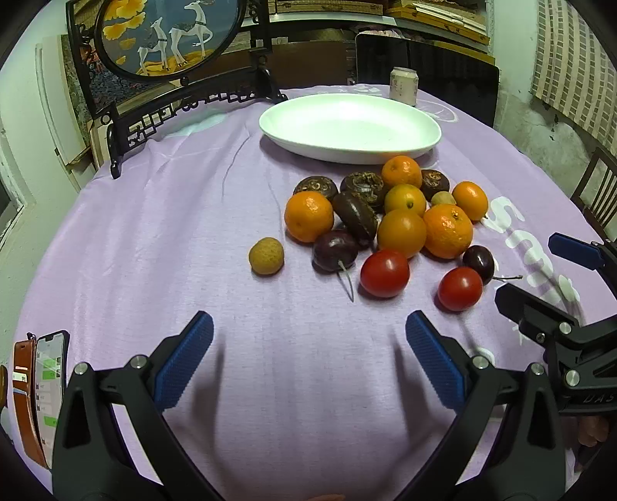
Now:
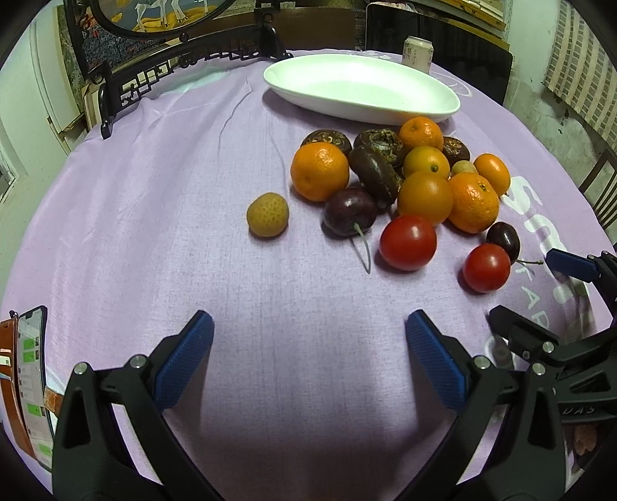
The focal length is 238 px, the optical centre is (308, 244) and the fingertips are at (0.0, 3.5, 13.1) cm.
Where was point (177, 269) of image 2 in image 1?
[192, 301]
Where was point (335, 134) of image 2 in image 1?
[323, 180]
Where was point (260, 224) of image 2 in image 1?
[260, 264]
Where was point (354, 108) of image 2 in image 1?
[341, 153]
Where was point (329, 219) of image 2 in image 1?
[317, 258]
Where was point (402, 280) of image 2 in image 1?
[382, 306]
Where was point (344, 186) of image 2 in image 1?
[330, 229]
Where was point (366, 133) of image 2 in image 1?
[350, 176]
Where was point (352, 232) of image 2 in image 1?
[337, 268]
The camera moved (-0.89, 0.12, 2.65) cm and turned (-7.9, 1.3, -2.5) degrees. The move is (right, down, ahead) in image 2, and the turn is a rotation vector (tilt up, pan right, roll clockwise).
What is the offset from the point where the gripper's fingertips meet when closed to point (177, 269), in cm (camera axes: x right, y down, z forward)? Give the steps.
Same point in image 1: (192, 301)
Lens distortion: too large to triangulate
Estimated depth ≈ 12.7 cm
Right of the camera ≈ -7.9 cm
Down from the camera ≈ 1.5 cm
Offset = (right, down, depth) - fingertips = (-7.9, 1.5, 12.7) - (0.0, 3.5, 13.1) = (-7.9, -2.0, -0.4) cm
Would closing now pinch that exact spot? no
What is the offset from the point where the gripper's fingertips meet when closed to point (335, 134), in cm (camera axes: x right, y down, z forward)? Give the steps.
Same point in image 1: (323, 180)
Lens distortion: too large to triangulate
Estimated depth ≈ 16.8 cm
Right of the camera ≈ 2.1 cm
Down from the camera ≈ -8.4 cm
Offset = (right, down, depth) - fingertips = (2.1, -8.4, 16.8) - (0.0, 3.5, 13.1) = (2.1, -11.9, 3.7) cm
Would closing now pinch that exact spot? no
